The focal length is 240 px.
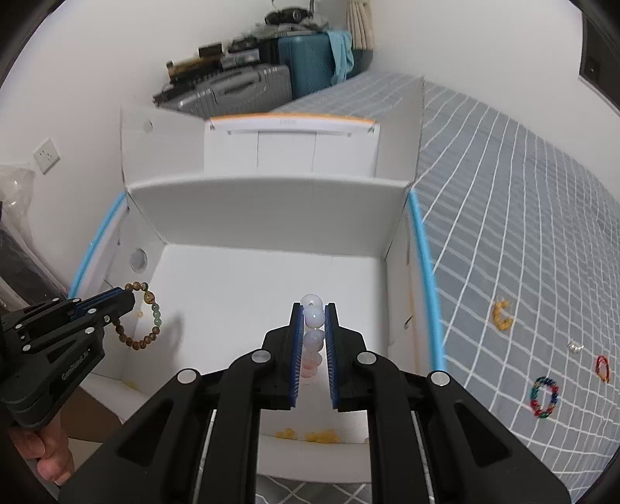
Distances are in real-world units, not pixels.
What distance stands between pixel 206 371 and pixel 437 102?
100.8cm

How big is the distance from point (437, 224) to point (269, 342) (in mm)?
342

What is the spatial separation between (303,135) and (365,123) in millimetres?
117

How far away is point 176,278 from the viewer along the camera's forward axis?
0.934ft

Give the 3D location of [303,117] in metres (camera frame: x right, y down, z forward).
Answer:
(-0.023, -0.247, 0.388)

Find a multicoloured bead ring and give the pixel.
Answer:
(545,391)

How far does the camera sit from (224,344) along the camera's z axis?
0.237m

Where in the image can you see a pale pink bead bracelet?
(313, 316)

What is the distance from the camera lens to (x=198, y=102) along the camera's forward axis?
0.504 meters

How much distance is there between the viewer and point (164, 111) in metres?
0.266

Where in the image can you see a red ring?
(602, 366)

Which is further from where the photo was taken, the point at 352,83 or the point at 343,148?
the point at 352,83

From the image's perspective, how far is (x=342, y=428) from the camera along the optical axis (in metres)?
0.185

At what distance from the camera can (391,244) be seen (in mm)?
264

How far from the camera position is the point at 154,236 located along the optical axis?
0.946ft

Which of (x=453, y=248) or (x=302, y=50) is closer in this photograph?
(x=453, y=248)

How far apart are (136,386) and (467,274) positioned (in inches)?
18.04

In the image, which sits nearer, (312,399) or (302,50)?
(312,399)

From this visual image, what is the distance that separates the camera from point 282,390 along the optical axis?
63 millimetres

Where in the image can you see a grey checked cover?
(523,217)

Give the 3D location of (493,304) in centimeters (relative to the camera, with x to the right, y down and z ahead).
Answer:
(23.9, 7.0, 25.3)
